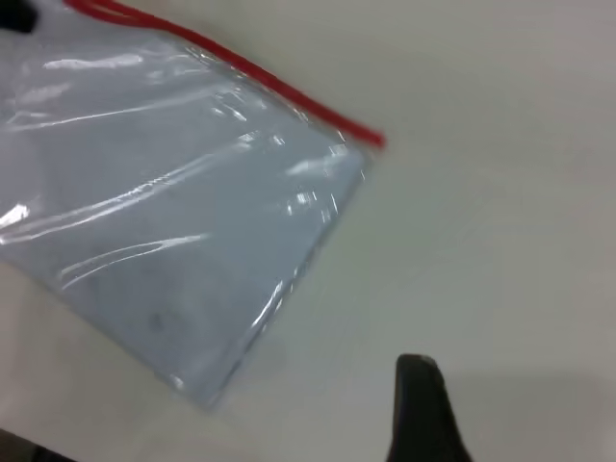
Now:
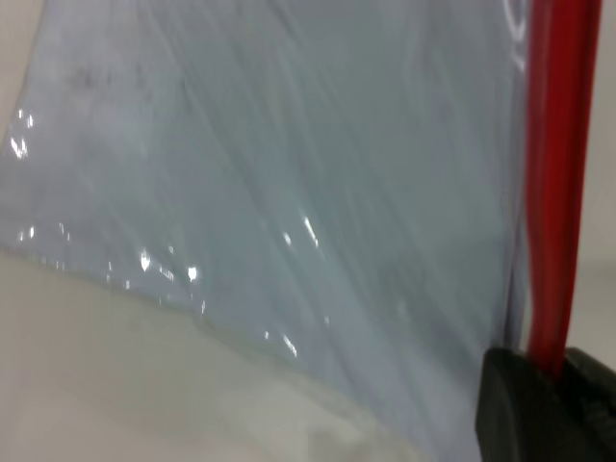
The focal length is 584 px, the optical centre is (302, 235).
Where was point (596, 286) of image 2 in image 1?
[408, 252]
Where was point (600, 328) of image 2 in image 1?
[417, 270]
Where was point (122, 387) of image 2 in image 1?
[210, 386]
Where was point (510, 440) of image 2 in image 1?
on the gripper
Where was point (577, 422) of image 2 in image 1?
on the gripper
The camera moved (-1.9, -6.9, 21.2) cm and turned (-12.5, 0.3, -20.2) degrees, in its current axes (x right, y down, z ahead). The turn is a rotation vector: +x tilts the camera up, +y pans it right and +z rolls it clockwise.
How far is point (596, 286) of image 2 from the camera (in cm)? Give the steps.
In image 1: (408, 252)
Lens distortion: small
With the camera's turn undone = (408, 252) rotated by (12.5, -0.3, 20.2) degrees = (416, 162)
Parallax in x = 416 - 596 = -180 px
Pixels from centre = 416 - 302 = 114 px
Depth = (focal length × move right - pixels from centre × move ahead) / parallax = (584 × (-1.9) - 114 × 21.2) / (-180) = (-1109.6 - 2416.8) / (-180) = -3526.4 / (-180) = 19.6 cm
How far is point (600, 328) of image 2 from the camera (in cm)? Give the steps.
In image 1: (417, 270)
Lens distortion: small
With the camera's turn undone = (417, 270) rotated by (12.5, -0.3, 20.2) degrees = (417, 182)
Parallax in x = 417 - 600 = -183 px
Pixels from centre = 417 - 302 = 115 px
Depth = (focal length × move right - pixels from centre × move ahead) / parallax = (584 × (-1.9) - 115 × 21.2) / (-183) = (-1109.6 - 2438) / (-183) = -3547.6 / (-183) = 19.4 cm
